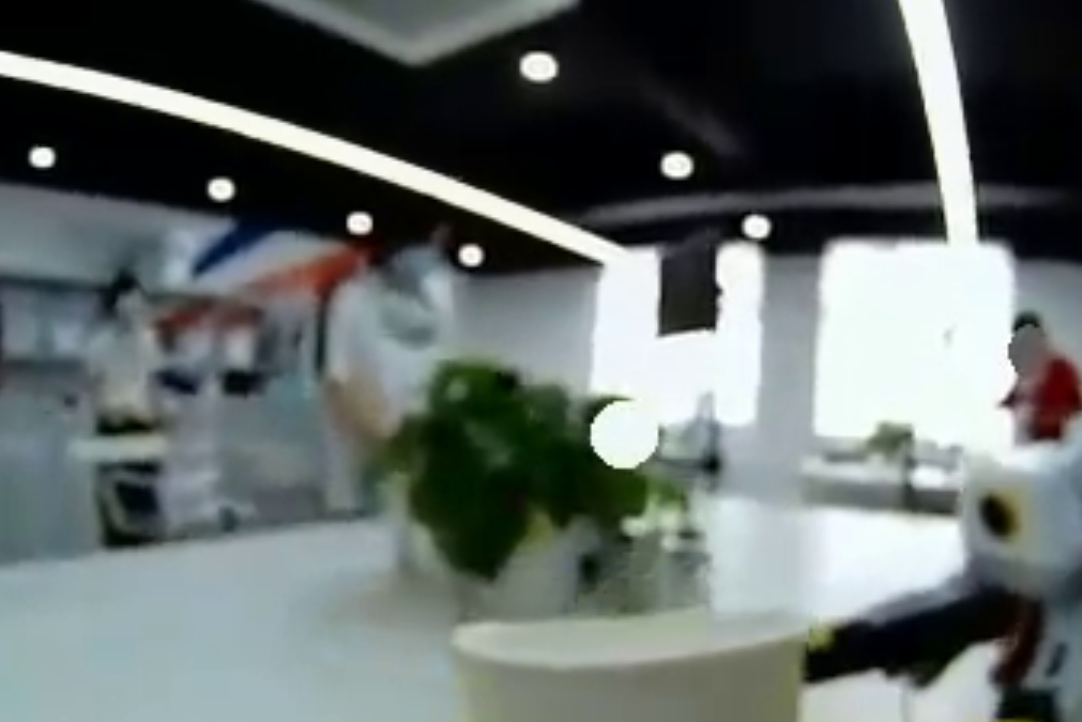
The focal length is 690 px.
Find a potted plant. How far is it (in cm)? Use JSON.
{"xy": [499, 470], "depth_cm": 72.4}
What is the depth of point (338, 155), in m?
3.61
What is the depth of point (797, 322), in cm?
531.1
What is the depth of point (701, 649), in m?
0.09
